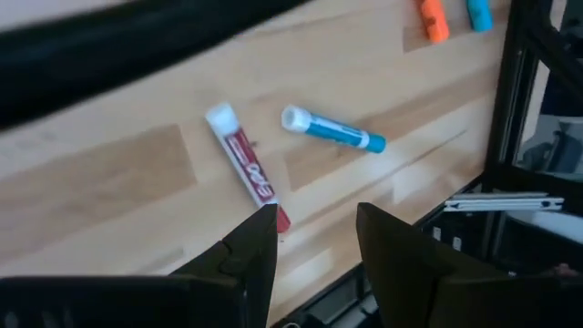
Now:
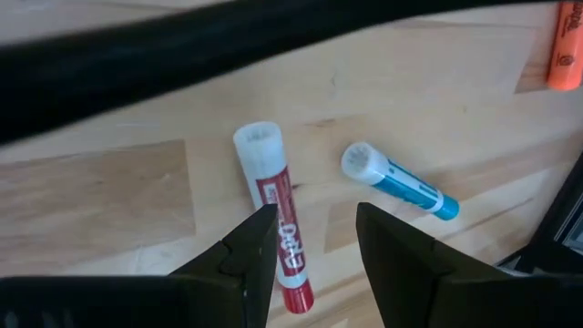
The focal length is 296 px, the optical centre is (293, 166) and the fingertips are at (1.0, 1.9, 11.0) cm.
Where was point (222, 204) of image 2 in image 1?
[209, 161]
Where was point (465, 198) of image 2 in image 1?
[397, 136]
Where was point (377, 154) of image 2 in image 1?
[300, 110]
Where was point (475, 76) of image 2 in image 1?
[363, 47]
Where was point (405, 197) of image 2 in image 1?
[334, 137]
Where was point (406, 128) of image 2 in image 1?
[322, 91]
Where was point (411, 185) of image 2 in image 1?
[334, 128]
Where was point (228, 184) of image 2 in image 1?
[209, 147]
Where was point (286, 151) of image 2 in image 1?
[238, 118]
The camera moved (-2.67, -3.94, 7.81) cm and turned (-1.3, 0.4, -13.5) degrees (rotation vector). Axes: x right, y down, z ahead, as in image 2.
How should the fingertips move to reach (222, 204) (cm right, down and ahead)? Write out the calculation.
Same point in image 1: (209, 161)
Lens distortion: small
Without the rotation = (209, 161) rotated by (1.3, -0.4, 13.5) degrees = (211, 135)
Shift in y = 135 - 204 = -69 px
Pixels from centre = 135 - 166 = -31 px
Depth = (focal length · move down - pixels from centre · move ahead) / shift = (296 · (-3.94) - (-31) · 7.81) / (-69) = (-1166.24 - (-242.11)) / (-69) = -924.13 / (-69) = 13.4 cm
Right of the camera = (x - centre x) · depth / focal length = (222 - 293) · 13.4 / 296 = -3.2 cm
Down from the camera = (y - centre y) · depth / focal length = (204 - 166) · 13.4 / 296 = 1.7 cm
Offset = (right, down, depth) - fingertips = (-3.2, 1.7, 13.4) - (1.0, 1.9, 11.0) = (-4.2, -0.2, 2.4) cm
Would closing now pinch that exact spot? no
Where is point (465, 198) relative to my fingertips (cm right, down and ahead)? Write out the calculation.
Same point in image 1: (397, 136)
Lens distortion: small
Without the rotation = (397, 136) rotated by (1.3, -0.4, 13.5) degrees = (400, 154)
Shift in x = 400 - 465 = -65 px
Pixels from centre = 400 - 293 = 107 px
Depth = (focal length · move right - pixels from centre · move ahead) / shift = (296 · (-2.67) - 107 · 7.81) / (-65) = (-790.32 - 835.67) / (-65) = -1625.99 / (-65) = 25.0 cm
Right of the camera = (x - centre x) · depth / focal length = (465 - 293) · 25.0 / 296 = 14.5 cm
Down from the camera = (y - centre y) · depth / focal length = (198 - 166) · 25.0 / 296 = 2.7 cm
Offset = (right, down, depth) - fingertips = (14.5, 2.7, 25.0) - (1.0, 1.9, 11.0) = (13.5, 0.8, 14.0) cm
Would closing now pinch that exact spot? no
